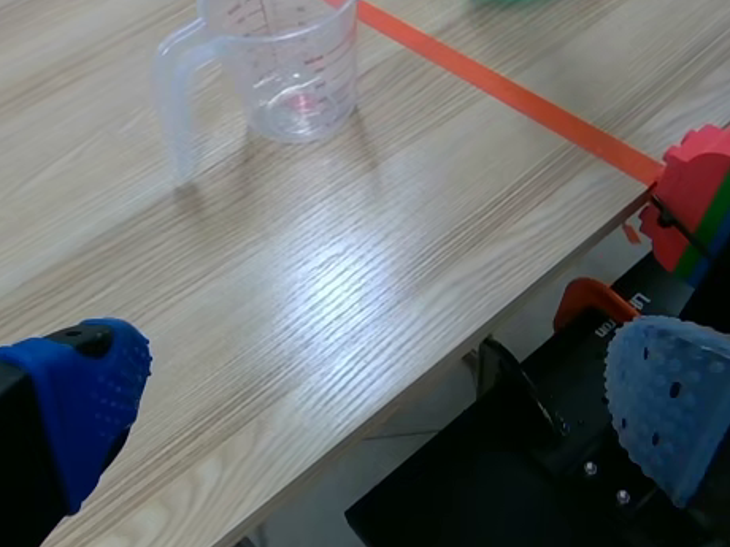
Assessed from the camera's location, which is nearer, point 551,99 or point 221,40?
point 221,40

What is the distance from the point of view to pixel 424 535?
47.7cm

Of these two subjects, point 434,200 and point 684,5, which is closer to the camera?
point 434,200

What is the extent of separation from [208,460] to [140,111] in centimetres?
27.5

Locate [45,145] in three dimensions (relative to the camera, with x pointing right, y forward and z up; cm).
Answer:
(-22.5, 43.2, 9.1)

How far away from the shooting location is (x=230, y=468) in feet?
0.92

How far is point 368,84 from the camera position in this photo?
0.44m

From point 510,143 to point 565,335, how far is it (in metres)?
0.23

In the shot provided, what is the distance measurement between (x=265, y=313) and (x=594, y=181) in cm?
20.3

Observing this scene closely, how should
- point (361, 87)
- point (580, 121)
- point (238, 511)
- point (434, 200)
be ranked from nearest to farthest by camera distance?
point (238, 511)
point (434, 200)
point (580, 121)
point (361, 87)

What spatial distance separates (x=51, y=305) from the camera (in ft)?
1.13

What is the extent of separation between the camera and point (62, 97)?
0.46 metres

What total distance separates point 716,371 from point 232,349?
0.854 ft

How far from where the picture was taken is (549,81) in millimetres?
426

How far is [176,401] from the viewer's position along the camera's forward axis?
0.994ft

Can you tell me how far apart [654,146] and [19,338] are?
38.2 centimetres

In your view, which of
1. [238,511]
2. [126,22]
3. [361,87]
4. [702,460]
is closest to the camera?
[702,460]

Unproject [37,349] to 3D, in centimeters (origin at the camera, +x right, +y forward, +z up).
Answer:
(-4.8, 8.9, -1.1)

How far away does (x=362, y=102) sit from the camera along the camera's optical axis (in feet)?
1.42

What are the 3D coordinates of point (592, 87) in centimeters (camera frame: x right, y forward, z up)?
(14.6, 41.9, 11.9)

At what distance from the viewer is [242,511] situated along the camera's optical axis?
0.879 ft

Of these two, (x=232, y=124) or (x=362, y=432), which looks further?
(x=232, y=124)

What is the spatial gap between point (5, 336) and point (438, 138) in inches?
11.12
